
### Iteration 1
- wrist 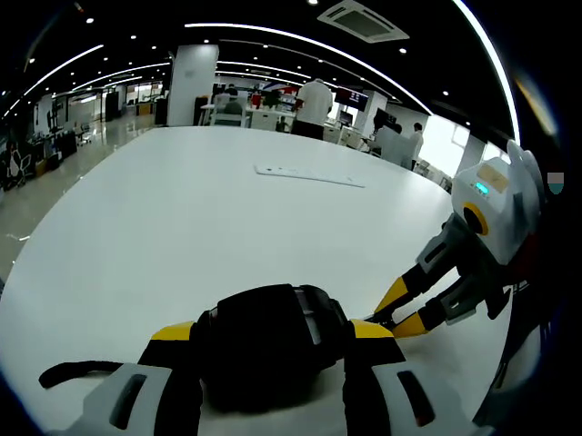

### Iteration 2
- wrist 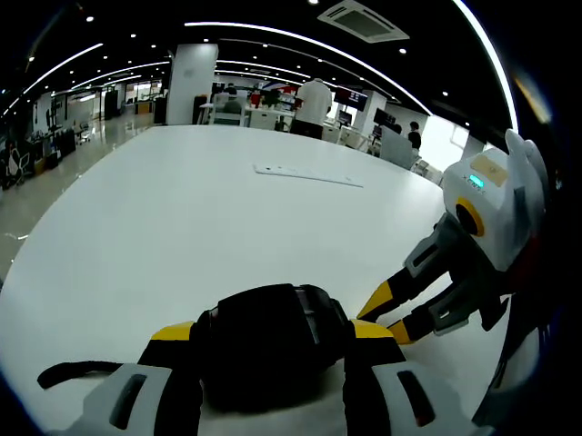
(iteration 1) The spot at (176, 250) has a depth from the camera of 7 inches.
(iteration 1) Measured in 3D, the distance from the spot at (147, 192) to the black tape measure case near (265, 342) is 12 inches.
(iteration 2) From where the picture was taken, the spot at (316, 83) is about 82 inches away.
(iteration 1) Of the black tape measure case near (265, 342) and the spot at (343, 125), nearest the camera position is the black tape measure case near (265, 342).
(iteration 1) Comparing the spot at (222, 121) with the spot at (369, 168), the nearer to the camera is the spot at (369, 168).
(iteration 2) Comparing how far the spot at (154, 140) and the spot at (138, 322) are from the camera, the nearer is the spot at (138, 322).
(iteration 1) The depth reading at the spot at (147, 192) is 10 inches.
